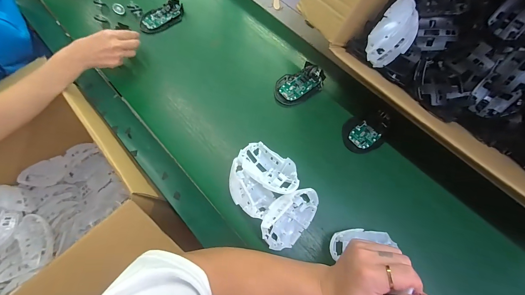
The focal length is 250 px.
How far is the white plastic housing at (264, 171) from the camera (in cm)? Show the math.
Opposite edges: (240, 150), (298, 185)
Actual size ~ 12.5 cm
Apparent size = sqrt((298 - 240)**2 + (185 - 150)**2) = 68 px
Distance from the camera = focal length * actual size / apparent size = 250 * 12.5 / 68 = 46.0 cm
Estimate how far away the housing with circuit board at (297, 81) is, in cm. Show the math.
Opposite edges: (275, 99), (323, 70)
Actual size ~ 12.0 cm
Apparent size = sqrt((323 - 275)**2 + (99 - 70)**2) = 56 px
Distance from the camera = focal length * actual size / apparent size = 250 * 12.0 / 56 = 53.6 cm
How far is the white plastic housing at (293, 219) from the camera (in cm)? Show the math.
Opposite edges: (315, 191), (269, 248)
Actual size ~ 12.3 cm
Apparent size = sqrt((315 - 269)**2 + (248 - 191)**2) = 73 px
Distance from the camera = focal length * actual size / apparent size = 250 * 12.3 / 73 = 42.1 cm
